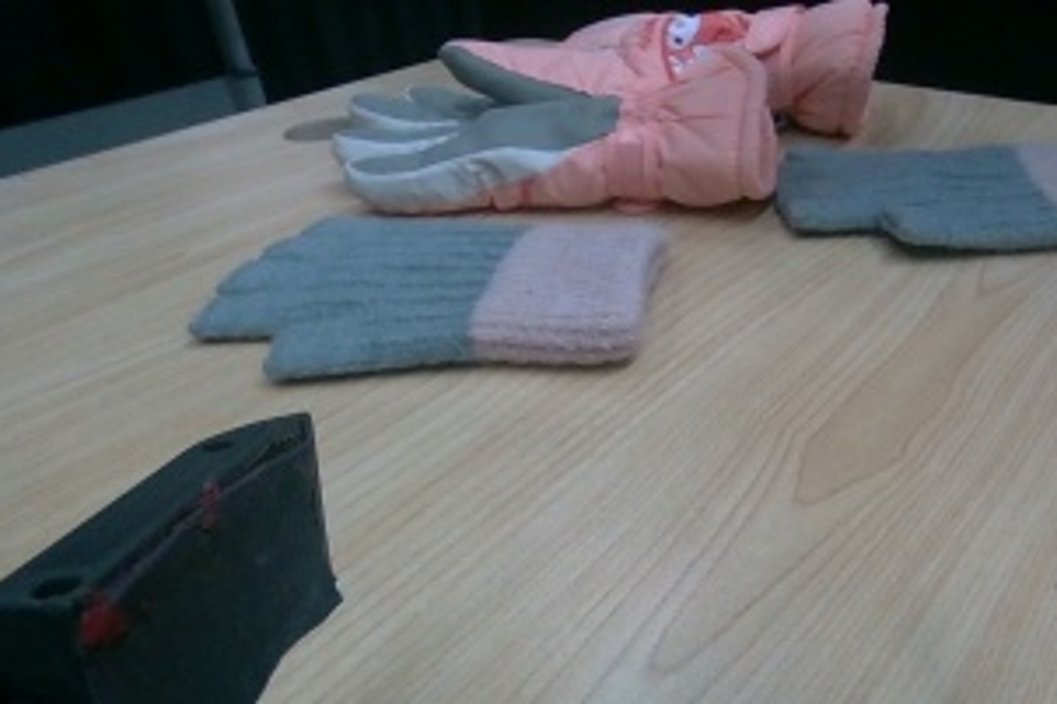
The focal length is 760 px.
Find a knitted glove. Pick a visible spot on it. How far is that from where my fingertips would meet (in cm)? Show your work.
Where the fingertips would meet: at (691, 464), depth: about 11.2 cm
Knitted glove: at (379, 292), depth: about 25.7 cm
Forward = object depth - fingertip depth = 25.7 - 11.2 = 14.5 cm
Right of the fingertips: about -9.2 cm
Down from the fingertips: about -5.0 cm
Distance = sqrt(forward^2 + right^2 + down^2) = sqrt(14.5^2 + (-9.2)^2 + (-5.0)^2) = 17.9 cm
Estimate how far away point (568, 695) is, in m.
0.14
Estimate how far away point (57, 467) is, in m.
0.21
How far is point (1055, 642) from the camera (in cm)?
14.7
